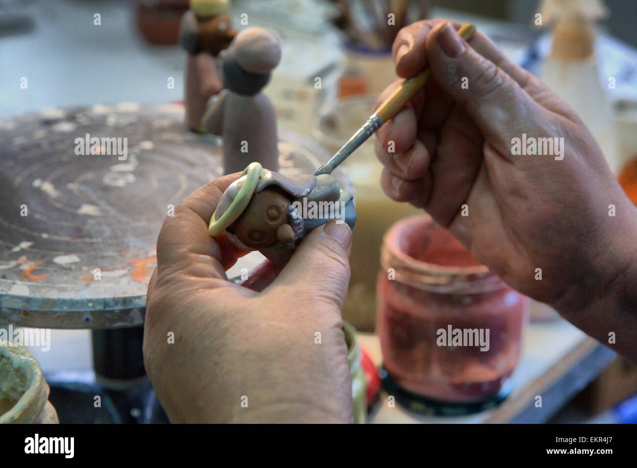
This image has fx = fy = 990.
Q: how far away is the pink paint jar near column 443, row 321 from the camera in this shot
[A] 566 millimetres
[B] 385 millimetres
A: A
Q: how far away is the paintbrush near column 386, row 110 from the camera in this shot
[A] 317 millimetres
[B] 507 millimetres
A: B
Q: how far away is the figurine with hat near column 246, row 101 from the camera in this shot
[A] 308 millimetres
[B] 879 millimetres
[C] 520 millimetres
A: C
